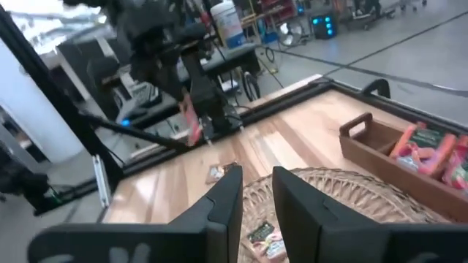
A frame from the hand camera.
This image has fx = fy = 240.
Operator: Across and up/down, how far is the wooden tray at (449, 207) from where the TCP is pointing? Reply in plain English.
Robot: To face the wooden tray at (449, 207) head-on, the hand should translate 9.8 in right and 5.1 in down.
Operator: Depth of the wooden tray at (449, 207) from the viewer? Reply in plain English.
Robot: From where the picture was taken, the wooden tray at (449, 207) is about 11.2 in away.
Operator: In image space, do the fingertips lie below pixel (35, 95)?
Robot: Yes.
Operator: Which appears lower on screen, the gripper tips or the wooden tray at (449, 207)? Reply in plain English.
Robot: The wooden tray at (449, 207) is lower in the picture.
